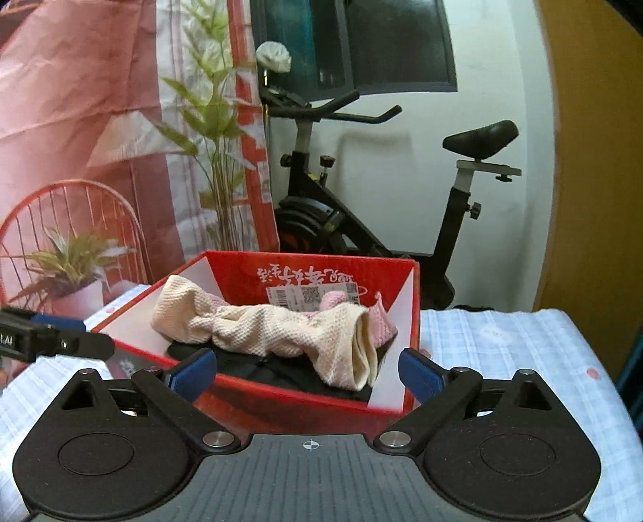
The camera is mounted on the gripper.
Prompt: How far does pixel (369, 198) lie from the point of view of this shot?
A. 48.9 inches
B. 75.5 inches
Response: A.

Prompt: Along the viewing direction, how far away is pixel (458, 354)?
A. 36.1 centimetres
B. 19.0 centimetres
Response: A.

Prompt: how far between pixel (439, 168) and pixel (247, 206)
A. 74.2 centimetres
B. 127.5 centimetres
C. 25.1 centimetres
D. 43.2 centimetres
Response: A.

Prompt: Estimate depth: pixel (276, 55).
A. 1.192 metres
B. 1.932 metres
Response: A.

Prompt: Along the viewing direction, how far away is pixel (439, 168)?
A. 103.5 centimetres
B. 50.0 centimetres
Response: A.

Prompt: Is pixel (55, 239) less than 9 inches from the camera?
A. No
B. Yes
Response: A.

